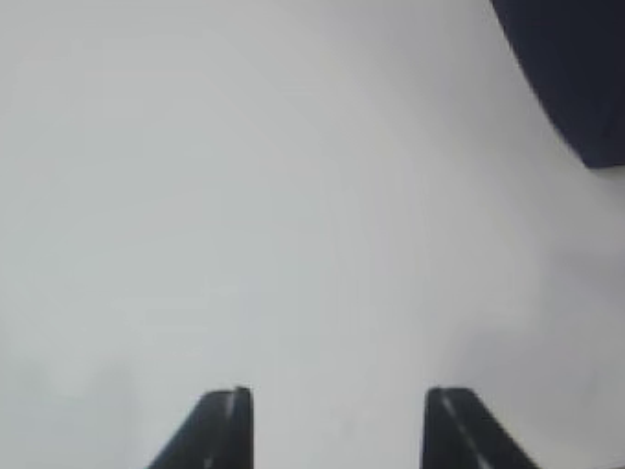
Q1. depth from camera for the table at x=102, y=173
Report lengths in cm. Digits only.
A1. 45.4

Q2. What's the camera's distance to the surface at x=592, y=192 in cm? Digits only.
A2. 41.6

Q3. Tell me: the surface at x=602, y=370 or the surface at x=282, y=212, which is nearer the camera?
A3. surface at x=602, y=370

